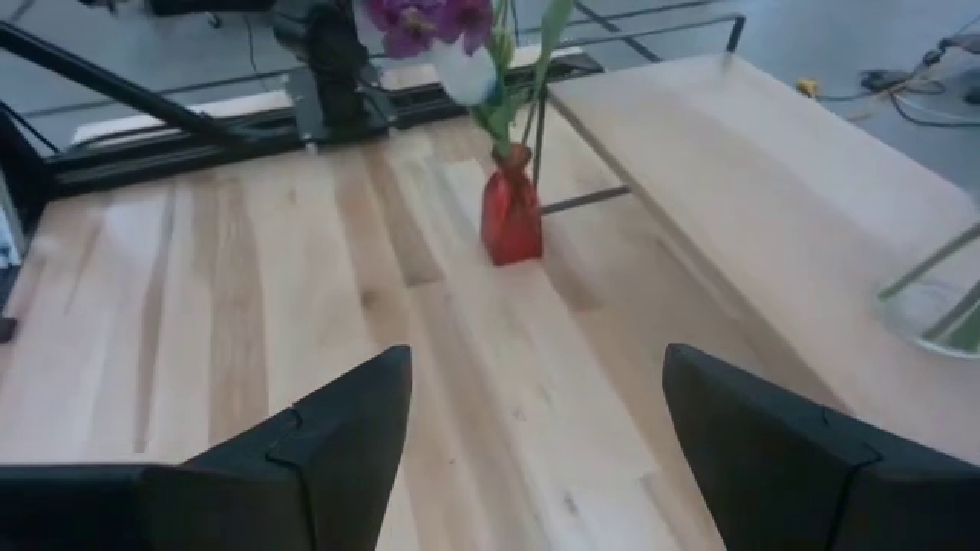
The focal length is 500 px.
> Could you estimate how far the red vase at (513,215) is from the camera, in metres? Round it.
approx. 0.46 metres
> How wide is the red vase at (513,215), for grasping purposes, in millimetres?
approx. 52 millimetres
